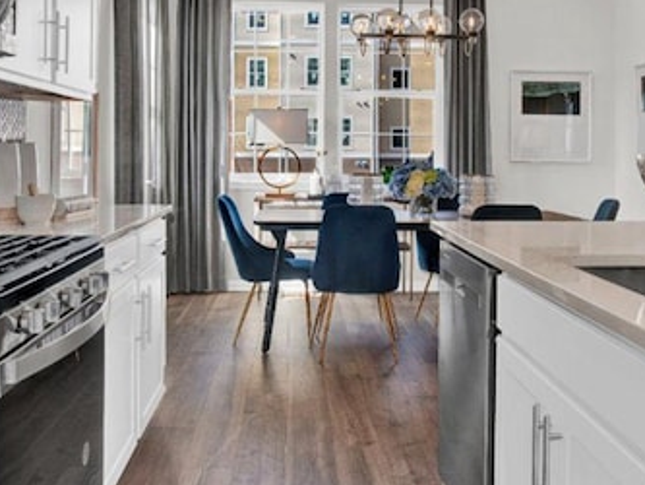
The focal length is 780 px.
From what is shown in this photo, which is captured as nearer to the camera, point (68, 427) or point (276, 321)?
point (68, 427)

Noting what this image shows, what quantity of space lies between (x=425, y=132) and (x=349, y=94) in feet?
2.52

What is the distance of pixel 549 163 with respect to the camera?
22.5ft

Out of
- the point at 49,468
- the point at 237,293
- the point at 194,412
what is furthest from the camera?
the point at 237,293

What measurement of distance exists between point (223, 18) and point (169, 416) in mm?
4094

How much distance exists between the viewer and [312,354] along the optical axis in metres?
4.44

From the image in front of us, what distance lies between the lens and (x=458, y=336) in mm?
2293

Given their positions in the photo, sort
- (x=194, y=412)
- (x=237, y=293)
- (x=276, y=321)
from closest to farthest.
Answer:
1. (x=194, y=412)
2. (x=276, y=321)
3. (x=237, y=293)

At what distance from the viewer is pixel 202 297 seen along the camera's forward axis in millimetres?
6318

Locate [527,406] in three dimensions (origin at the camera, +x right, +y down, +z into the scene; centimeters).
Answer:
(43, 35, 166)

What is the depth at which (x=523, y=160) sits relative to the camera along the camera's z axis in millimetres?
6839

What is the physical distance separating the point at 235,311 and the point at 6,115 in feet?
9.39

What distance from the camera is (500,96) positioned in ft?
22.2

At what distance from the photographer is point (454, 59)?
21.7 ft

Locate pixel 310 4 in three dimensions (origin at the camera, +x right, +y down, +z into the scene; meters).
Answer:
(-0.10, -2.05, 6.66)

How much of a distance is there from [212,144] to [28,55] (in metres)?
4.04

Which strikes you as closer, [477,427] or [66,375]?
[66,375]

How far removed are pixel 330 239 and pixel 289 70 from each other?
118 inches

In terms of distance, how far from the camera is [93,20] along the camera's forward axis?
3.21 metres

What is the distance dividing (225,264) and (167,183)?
86 centimetres

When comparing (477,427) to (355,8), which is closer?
(477,427)

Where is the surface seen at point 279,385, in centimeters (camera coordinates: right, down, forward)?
(-21, 69, 380)

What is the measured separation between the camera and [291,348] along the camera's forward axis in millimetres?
4584
